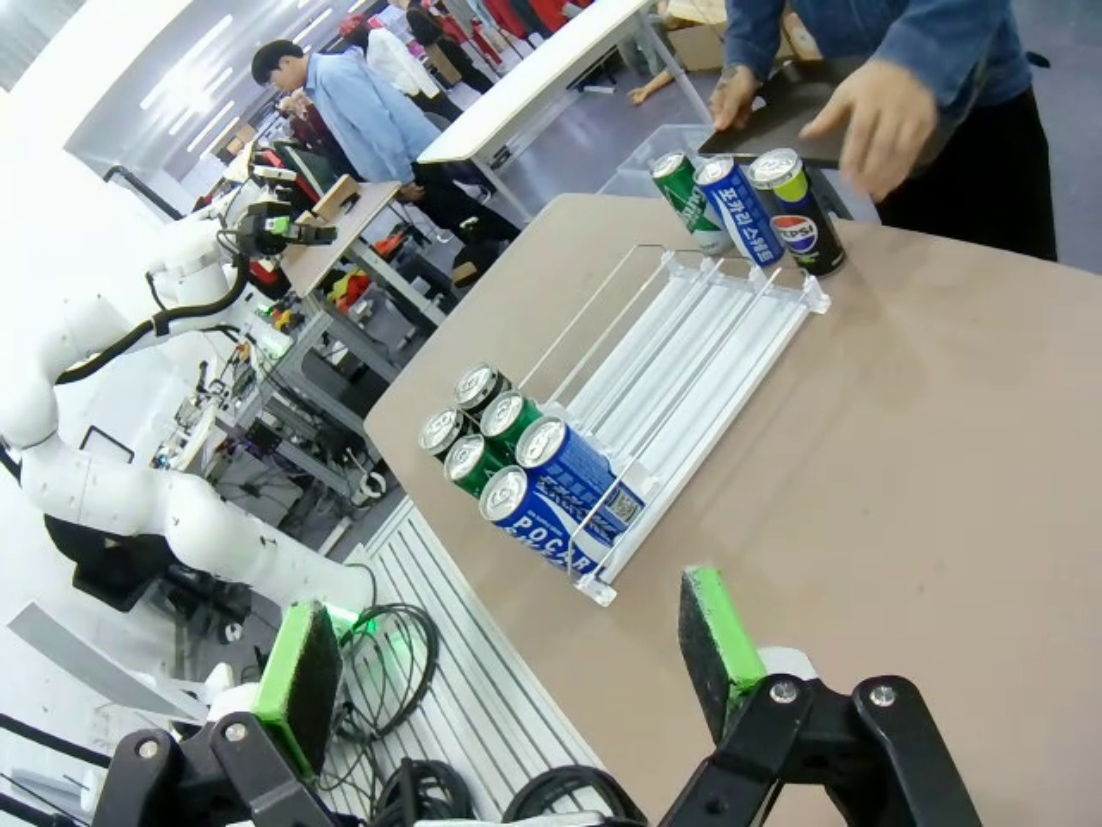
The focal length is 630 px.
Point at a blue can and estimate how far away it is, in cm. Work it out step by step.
Position in the image: (510, 500)
Endpoints: (525, 544), (558, 509)
Size in the image = sqrt((558 - 525)**2 + (544 - 509)**2) = 48 px
Actual size ~ 4.2 cm
Distance = focal length * actual size / size in the image = 630 * 4.2 / 48 = 55.1 cm
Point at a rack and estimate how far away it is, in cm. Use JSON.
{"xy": [667, 374], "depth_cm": 68.0}
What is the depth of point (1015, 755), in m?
0.278
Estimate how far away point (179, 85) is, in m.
3.840
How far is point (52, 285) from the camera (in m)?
2.696
